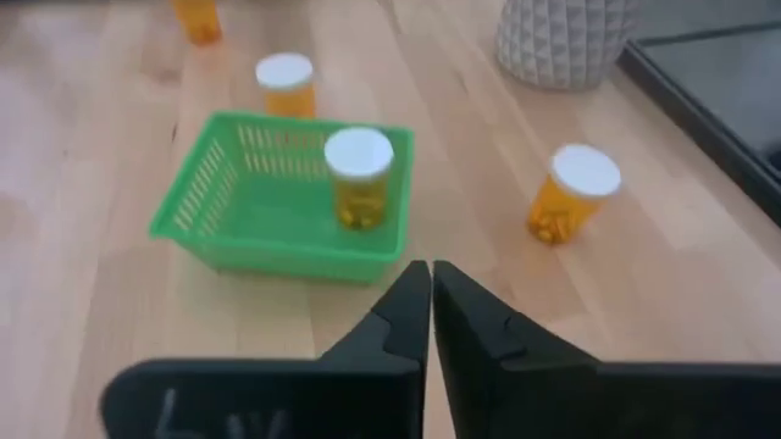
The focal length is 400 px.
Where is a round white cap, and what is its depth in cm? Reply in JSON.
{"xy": [283, 68], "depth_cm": 31.0}
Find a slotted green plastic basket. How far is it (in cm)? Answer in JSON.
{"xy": [245, 212], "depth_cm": 30.8}
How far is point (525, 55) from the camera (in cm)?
39.9
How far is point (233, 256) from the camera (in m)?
0.25
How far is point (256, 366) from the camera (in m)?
0.04
